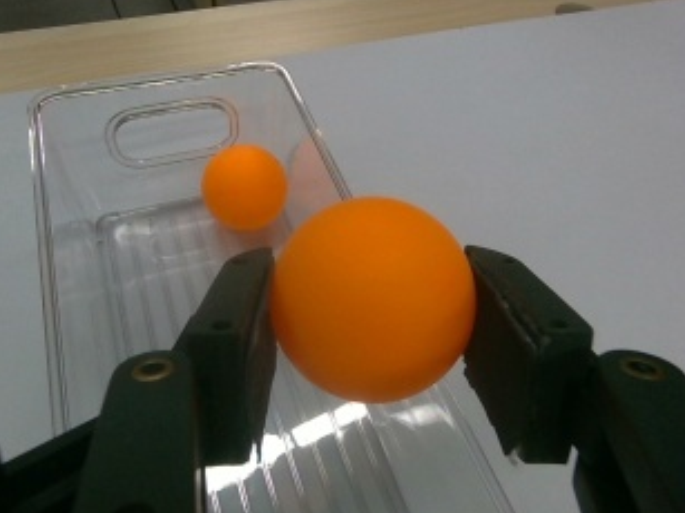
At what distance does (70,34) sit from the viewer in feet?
1.132

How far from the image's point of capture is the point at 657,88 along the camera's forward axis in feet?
1.185

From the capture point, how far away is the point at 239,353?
0.070 metres

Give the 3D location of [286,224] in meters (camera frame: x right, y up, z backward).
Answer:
(-0.029, 0.017, -0.250)

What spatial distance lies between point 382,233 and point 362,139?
0.226 metres

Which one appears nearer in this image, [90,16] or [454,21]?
[454,21]

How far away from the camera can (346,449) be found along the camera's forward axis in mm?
193

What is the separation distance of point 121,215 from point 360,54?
199 mm

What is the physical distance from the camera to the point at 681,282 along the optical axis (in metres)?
0.264

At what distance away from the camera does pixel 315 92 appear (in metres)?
0.308

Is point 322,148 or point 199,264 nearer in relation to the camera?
point 322,148

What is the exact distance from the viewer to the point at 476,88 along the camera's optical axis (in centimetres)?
33.2

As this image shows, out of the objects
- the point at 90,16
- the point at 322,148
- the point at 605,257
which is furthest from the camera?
the point at 90,16

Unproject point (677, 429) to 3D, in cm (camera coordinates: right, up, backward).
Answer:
(3.7, -1.9, -5.5)

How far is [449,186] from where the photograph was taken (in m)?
0.280

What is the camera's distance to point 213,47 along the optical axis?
356 millimetres

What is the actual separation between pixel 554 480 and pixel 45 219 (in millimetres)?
212

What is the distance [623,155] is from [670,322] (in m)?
0.119

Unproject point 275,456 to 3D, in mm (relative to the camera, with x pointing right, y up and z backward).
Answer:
(-26, -78, -188)

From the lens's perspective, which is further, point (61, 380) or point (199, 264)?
point (199, 264)

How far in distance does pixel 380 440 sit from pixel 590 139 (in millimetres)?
242

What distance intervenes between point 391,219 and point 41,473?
0.196 feet

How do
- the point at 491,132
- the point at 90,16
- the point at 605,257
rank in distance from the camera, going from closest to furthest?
1. the point at 605,257
2. the point at 491,132
3. the point at 90,16
